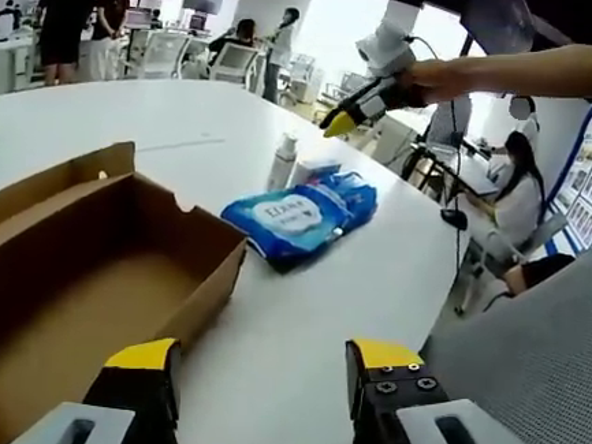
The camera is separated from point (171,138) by 565 mm.
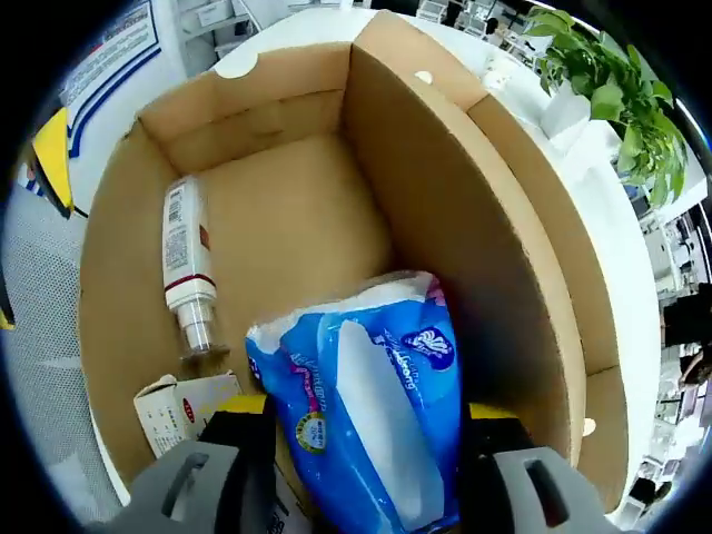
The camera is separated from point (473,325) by 96 mm.
